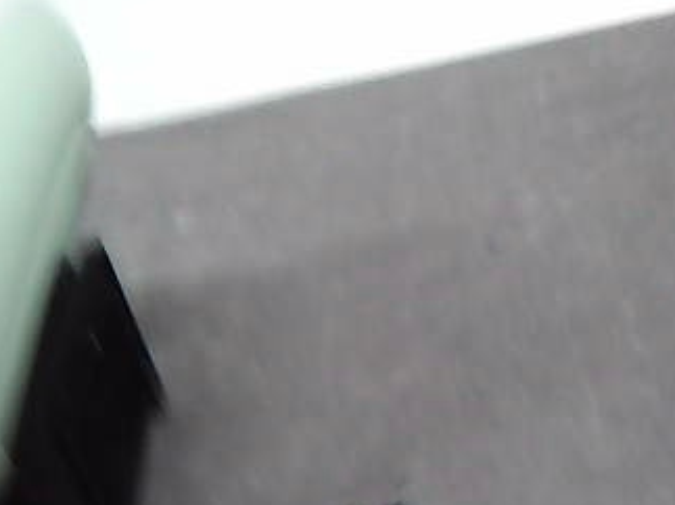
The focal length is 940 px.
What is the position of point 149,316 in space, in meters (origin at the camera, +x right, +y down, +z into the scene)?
(-0.094, 0.032, 0.474)

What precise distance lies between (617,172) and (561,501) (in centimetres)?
24.2

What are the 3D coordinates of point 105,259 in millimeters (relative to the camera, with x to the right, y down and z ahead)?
(-89, 3, 367)

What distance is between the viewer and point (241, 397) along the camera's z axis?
1.303 ft

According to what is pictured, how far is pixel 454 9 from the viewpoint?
68.0cm

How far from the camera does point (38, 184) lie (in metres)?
0.26

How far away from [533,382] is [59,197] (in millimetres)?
189

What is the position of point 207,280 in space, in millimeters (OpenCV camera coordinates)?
(-67, 15, 492)

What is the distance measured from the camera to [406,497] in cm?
32.4

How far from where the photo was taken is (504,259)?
0.45 metres

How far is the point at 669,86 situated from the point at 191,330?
1.097 feet

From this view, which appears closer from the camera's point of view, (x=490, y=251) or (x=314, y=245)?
(x=490, y=251)

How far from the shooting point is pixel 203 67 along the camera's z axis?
71.2 cm

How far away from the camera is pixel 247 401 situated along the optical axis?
39.4 centimetres

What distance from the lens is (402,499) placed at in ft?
1.06

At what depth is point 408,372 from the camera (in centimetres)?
38.7

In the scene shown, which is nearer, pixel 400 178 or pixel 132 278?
pixel 132 278

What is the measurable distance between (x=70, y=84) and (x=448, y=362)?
18.5cm

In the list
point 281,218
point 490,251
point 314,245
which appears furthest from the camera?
point 281,218

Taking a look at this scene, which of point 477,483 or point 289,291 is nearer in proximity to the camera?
point 477,483

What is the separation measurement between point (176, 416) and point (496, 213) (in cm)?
19.7

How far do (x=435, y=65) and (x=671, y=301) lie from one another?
35.7 centimetres

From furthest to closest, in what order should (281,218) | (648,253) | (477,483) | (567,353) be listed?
(281,218) → (648,253) → (567,353) → (477,483)
